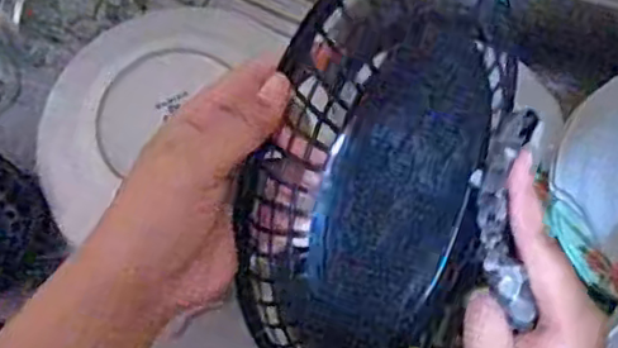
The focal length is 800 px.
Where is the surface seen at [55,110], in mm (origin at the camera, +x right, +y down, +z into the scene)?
(-180, -44, 588)

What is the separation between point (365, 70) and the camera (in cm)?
33.7

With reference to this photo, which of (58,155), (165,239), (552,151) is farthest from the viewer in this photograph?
(552,151)

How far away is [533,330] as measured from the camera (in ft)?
1.15

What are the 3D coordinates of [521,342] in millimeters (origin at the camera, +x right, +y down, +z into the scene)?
(96, 76, 354)

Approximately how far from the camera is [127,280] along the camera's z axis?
0.35 m

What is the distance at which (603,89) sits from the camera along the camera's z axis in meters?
0.68

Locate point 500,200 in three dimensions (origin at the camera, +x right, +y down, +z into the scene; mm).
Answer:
(87, 12, 357)

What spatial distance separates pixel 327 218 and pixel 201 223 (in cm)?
5.5

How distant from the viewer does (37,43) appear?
0.62 meters

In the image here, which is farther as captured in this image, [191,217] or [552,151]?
[552,151]

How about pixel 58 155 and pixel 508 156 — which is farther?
pixel 58 155

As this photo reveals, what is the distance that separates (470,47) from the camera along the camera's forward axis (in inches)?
13.48

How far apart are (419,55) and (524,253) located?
3.92 inches

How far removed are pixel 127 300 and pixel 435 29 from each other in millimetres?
177

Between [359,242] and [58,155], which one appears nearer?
[359,242]

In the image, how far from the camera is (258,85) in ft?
1.18

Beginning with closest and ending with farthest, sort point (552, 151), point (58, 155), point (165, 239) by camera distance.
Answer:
point (165, 239) < point (58, 155) < point (552, 151)

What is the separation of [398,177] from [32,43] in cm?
37.5

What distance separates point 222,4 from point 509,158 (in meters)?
0.36

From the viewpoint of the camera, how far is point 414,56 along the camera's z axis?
0.34 meters

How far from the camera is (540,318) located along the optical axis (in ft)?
1.15

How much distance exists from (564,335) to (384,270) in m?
0.09
